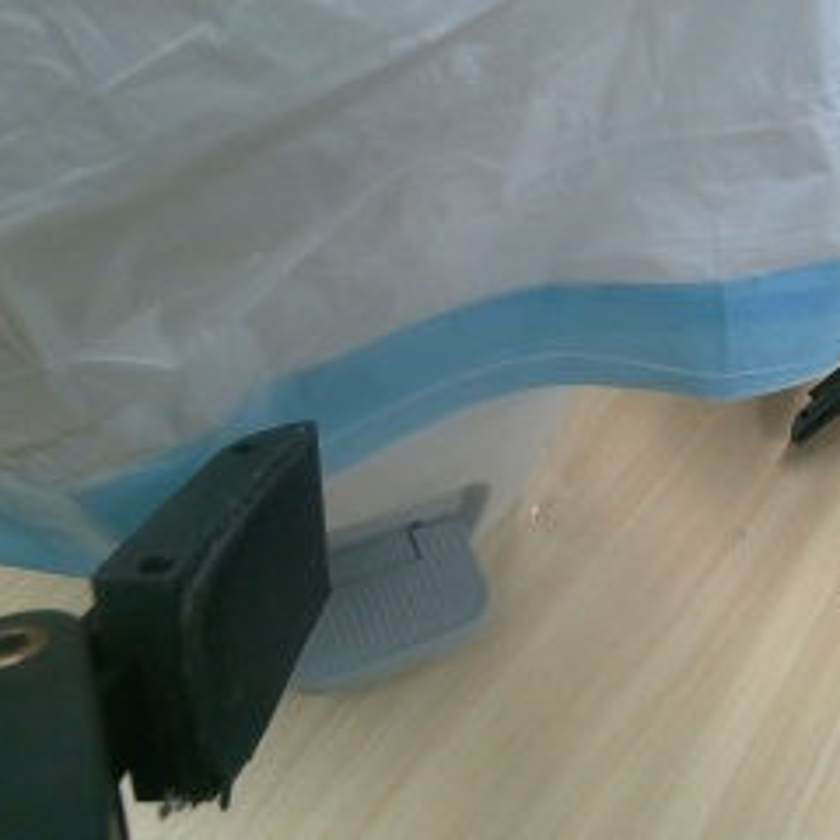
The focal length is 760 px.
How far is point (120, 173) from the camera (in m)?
0.07
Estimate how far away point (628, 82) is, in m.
0.09
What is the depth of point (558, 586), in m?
0.28
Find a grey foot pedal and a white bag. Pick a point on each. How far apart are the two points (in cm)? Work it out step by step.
Grey foot pedal: pixel (407, 603), depth ≈ 23.2 cm
White bag: pixel (166, 222), depth ≈ 7.8 cm
Offset in the image plane ≈ 7.7 cm
Depth offset = 23.2 − 7.8 = 15.4 cm
Distance = √(offset in the image plane² + depth offset²) = √(7.7² + 15.4²) = 17.2 cm
